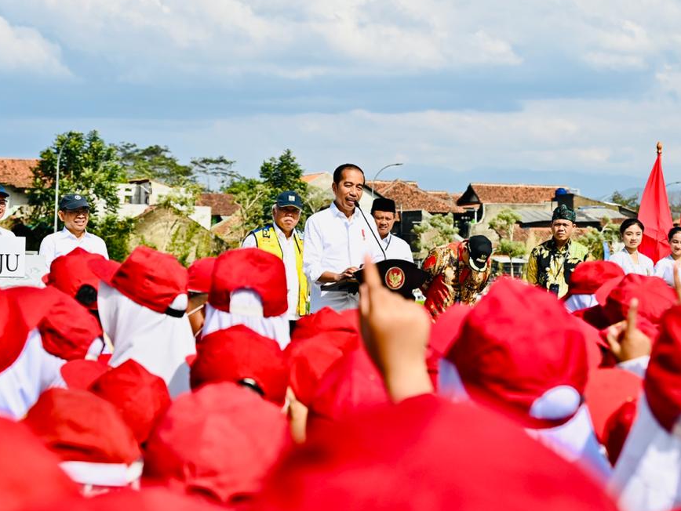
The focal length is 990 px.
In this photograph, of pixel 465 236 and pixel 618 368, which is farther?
pixel 465 236

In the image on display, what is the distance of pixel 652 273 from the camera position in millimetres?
8803

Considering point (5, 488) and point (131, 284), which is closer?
point (5, 488)

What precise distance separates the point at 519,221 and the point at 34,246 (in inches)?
1351

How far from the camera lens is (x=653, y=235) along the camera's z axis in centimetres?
1225

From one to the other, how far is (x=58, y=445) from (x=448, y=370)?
3.73 ft

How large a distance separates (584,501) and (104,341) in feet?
15.6

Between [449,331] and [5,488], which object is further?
[449,331]

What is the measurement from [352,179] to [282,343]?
7.37 ft

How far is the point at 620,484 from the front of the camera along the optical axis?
8.58ft

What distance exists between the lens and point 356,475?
39.6 inches

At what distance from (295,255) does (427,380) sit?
5.96m

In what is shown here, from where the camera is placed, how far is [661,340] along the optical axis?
2.64 m

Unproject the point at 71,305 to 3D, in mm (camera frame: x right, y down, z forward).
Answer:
(-1373, 254, 5086)

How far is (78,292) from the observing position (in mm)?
6302

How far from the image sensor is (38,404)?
2777 millimetres

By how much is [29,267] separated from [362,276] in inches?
96.4

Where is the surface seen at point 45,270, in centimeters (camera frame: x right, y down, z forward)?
(-215, 11, 728)

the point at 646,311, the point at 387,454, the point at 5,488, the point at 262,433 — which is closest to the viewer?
the point at 387,454

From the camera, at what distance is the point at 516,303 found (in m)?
2.83

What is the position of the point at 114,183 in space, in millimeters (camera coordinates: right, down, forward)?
(-11069, -3563, 48913)

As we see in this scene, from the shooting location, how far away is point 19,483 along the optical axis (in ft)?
5.25

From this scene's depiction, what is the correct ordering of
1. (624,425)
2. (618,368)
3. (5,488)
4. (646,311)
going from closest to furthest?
(5,488) → (624,425) → (618,368) → (646,311)
